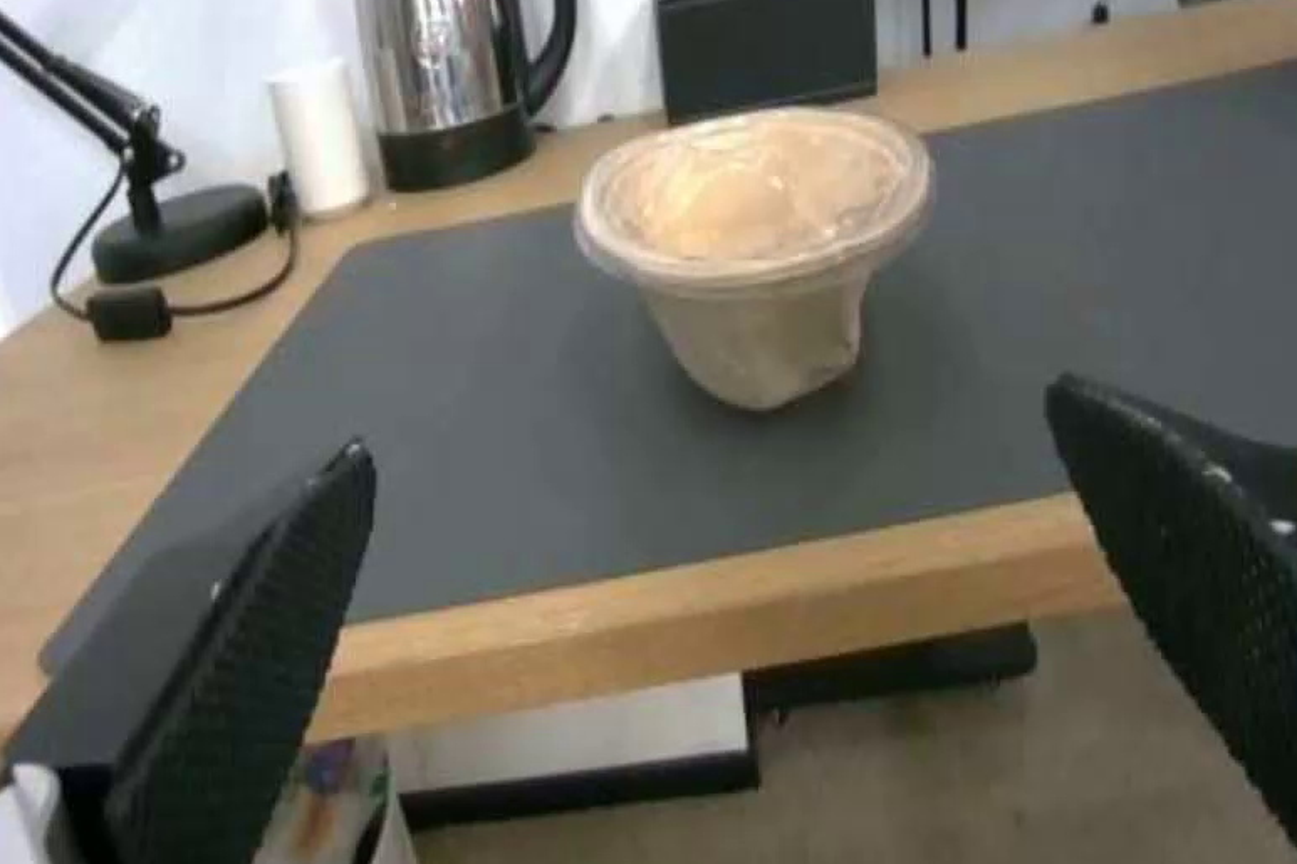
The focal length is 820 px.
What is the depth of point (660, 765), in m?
1.276
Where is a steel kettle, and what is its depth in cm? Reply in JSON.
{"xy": [455, 84], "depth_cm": 72.2}
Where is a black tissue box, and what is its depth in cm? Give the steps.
Pixel: (781, 37)
Edges: (660, 51), (875, 21)
Size in pixels = sqrt((875 - 660)**2 + (51 - 21)**2) = 217 px
Physical size ~ 19.6 cm
Depth = focal length * physical size / size in pixels = 820 * 19.6 / 217 = 74.1 cm
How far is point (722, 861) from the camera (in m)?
1.179
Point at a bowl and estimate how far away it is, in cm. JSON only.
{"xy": [769, 322], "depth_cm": 30.3}
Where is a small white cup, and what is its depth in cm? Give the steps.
Pixel: (311, 96)
Edges: (283, 147), (358, 130)
Size in pixels = sqrt((358 - 283)**2 + (147 - 130)**2) = 77 px
Physical size ~ 6.3 cm
Depth = focal length * physical size / size in pixels = 820 * 6.3 / 77 = 67.1 cm
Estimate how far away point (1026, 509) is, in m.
0.261
